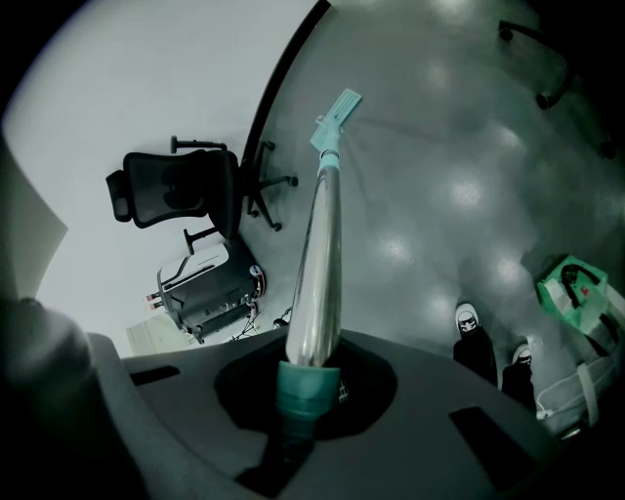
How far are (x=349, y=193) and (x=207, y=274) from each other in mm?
1479

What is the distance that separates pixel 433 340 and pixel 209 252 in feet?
6.656

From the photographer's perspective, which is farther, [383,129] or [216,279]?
[216,279]

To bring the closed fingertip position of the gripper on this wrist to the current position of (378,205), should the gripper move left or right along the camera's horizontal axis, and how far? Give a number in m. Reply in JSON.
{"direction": "right", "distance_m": 0.315}

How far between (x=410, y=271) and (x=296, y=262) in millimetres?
799

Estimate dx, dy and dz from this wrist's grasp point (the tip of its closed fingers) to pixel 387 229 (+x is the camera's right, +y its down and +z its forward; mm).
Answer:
(357, -148, 543)

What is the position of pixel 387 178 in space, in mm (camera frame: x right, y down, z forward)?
(333, -323, 583)

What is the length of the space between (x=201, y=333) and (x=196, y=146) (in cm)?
218.1

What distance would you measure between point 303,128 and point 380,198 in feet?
2.156

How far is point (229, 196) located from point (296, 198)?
43.4 centimetres

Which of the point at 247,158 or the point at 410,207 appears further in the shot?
the point at 247,158

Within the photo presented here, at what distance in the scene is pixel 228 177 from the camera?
640 millimetres

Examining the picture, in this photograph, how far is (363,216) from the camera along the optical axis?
709 millimetres

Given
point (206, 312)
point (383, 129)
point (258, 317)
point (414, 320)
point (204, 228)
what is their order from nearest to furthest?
point (383, 129), point (414, 320), point (206, 312), point (204, 228), point (258, 317)

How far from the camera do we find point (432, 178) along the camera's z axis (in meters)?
0.464

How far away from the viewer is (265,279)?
1614 millimetres

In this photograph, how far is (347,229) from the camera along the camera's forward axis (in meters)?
0.789

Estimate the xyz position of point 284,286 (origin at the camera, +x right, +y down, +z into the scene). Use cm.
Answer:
(-27.1, 35.1, 138.4)

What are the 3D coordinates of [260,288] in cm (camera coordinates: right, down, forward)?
(-59.4, 43.4, 158.8)

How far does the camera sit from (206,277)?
4.206 ft

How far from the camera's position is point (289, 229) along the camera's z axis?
109.9 centimetres

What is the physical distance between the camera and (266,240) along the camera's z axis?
1367 millimetres

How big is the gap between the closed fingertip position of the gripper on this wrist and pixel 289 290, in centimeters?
129.9

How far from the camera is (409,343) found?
0.692m

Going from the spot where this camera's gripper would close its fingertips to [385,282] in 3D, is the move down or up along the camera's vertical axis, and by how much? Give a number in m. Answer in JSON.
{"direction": "down", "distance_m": 0.118}

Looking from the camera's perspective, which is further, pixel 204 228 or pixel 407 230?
pixel 204 228

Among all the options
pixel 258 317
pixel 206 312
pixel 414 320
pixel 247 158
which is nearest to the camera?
pixel 414 320
